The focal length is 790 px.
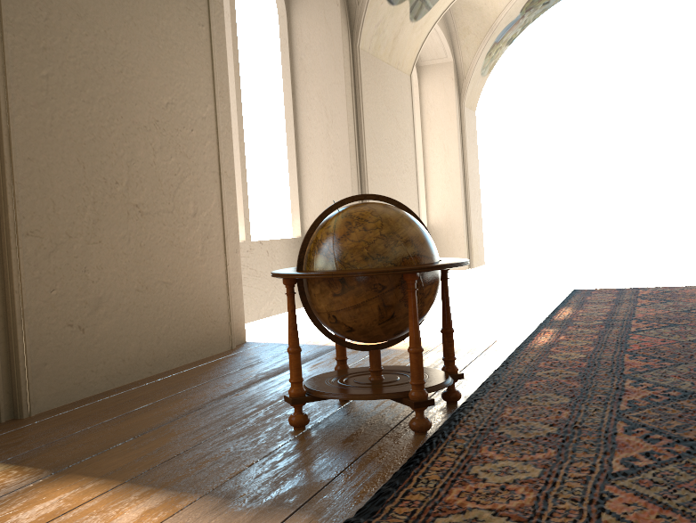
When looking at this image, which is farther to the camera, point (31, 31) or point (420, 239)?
point (31, 31)

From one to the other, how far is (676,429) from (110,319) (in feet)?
14.6

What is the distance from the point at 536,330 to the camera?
8404mm

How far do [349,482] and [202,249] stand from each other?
4.67 meters

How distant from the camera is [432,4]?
15.1 m

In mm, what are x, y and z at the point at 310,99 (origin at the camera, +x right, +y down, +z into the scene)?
(-616, -2630, 12748)

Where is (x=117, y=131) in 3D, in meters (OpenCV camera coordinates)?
(-2.03, -1.14, 6.84)

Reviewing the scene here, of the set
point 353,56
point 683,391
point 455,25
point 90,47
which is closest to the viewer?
point 683,391

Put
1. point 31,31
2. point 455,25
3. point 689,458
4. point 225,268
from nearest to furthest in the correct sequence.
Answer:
point 689,458, point 31,31, point 225,268, point 455,25

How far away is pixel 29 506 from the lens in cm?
373

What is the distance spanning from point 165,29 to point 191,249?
2.17 m

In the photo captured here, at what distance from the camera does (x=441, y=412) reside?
514 cm

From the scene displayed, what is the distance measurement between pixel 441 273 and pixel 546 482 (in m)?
1.98

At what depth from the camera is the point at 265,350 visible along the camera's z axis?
8.32 meters

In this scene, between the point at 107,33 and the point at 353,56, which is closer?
the point at 107,33

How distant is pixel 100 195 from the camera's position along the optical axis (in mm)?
6592

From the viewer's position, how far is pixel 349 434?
15.5 feet

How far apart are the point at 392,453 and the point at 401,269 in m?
1.02

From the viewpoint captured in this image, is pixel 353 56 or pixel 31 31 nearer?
pixel 31 31

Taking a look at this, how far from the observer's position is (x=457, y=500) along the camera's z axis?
136 inches

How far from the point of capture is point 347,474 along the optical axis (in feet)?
13.0

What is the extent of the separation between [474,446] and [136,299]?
3.83 meters

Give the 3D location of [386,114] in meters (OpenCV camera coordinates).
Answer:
(0.69, -2.64, 14.17)
